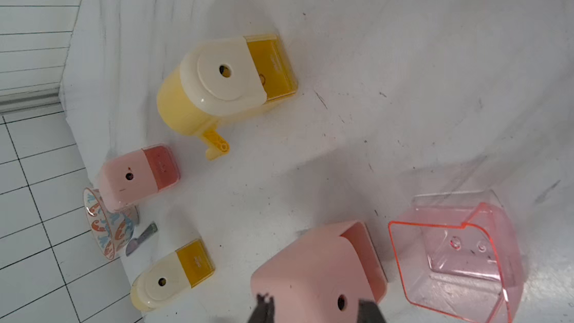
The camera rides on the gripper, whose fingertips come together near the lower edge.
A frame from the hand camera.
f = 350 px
Query: which closer to fingertip, the yellow pencil sharpener at pixel column 231, row 80 or the pink pencil sharpener at pixel column 142, row 172
Result: the yellow pencil sharpener
